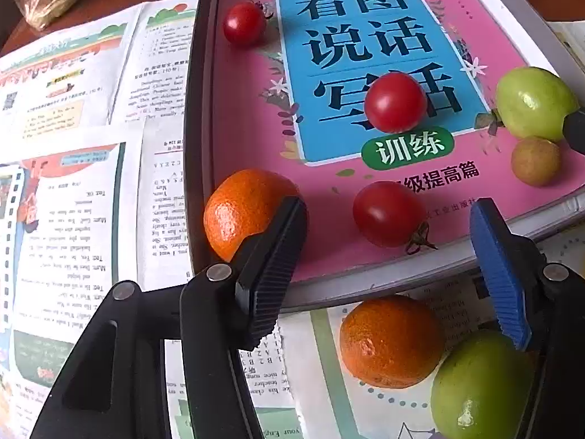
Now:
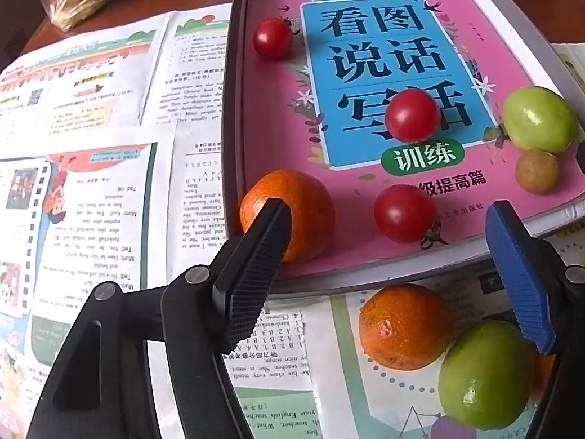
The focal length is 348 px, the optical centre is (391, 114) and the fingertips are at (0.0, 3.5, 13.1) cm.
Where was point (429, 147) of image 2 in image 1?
[415, 137]
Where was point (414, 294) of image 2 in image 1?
[399, 307]
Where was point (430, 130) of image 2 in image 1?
[415, 118]
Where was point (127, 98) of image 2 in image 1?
[97, 96]
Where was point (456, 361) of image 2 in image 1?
[449, 378]
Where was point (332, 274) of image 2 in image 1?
[308, 284]
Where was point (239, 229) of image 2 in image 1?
[202, 235]
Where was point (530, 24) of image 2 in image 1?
[523, 1]
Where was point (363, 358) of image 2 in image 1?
[347, 374]
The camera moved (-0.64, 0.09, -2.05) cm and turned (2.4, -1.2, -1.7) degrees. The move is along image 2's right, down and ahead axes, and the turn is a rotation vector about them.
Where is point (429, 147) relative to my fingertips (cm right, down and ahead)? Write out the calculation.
In image 1: (415, 137)
Lens distortion: small
Without the rotation = (415, 137) rotated by (-2.4, 1.2, 1.7) degrees = (422, 153)
Shift in x = 422 - 429 = -7 px, too small to triangulate
Depth ~ 20.9 cm
Right of the camera = (x - centre x) * depth / focal length = (429 - 391) * 20.9 / 348 = 2.3 cm
Down from the camera = (y - centre y) * depth / focal length = (147 - 114) * 20.9 / 348 = 2.0 cm
Offset = (right, down, depth) - fingertips = (2.3, 2.0, 20.9) - (0.0, 3.5, 13.1) = (2.3, -1.5, 7.8) cm
Between the fingers? no
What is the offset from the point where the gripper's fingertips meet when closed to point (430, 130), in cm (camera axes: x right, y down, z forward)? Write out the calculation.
In image 1: (415, 118)
Lens distortion: small
Without the rotation = (415, 118) rotated by (-2.4, 1.2, 1.7) degrees = (422, 133)
Shift in x = 422 - 430 = -8 px, too small to triangulate
Depth ~ 19.7 cm
Right of the camera = (x - centre x) * depth / focal length = (430 - 391) * 19.7 / 348 = 2.2 cm
Down from the camera = (y - centre y) * depth / focal length = (130 - 114) * 19.7 / 348 = 0.9 cm
Offset = (right, down, depth) - fingertips = (2.2, 0.9, 19.7) - (0.0, 3.5, 13.1) = (2.2, -2.6, 6.6) cm
Between the fingers? no
